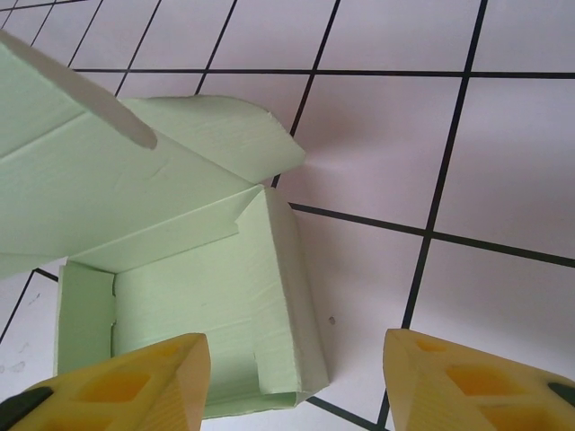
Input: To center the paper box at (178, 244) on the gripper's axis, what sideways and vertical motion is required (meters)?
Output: 0.073 meters to the left, 0.045 meters down
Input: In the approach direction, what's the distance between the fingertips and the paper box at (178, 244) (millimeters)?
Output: 130 millimeters
